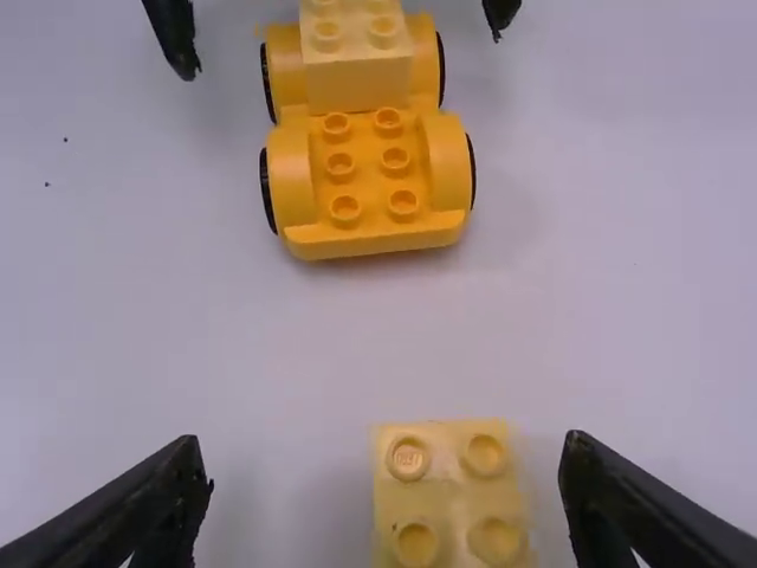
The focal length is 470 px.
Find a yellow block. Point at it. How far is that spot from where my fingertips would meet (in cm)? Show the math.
Where the fingertips would meet: pixel (383, 459), depth ≈ 9.5 cm
Yellow block: pixel (367, 182), depth ≈ 13.4 cm
Ahead = object depth − fingertip depth = 13.4 − 9.5 = 3.9 cm
Right of the fingertips ≈ -0.4 cm
Down from the fingertips ≈ -6.6 cm
Distance = √(ahead² + right² + down²) = √(3.9² + (-0.4)² + (-6.6)²) = 7.7 cm
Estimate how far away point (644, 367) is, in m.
0.131
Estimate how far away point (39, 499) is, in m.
0.116
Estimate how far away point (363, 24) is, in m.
0.140
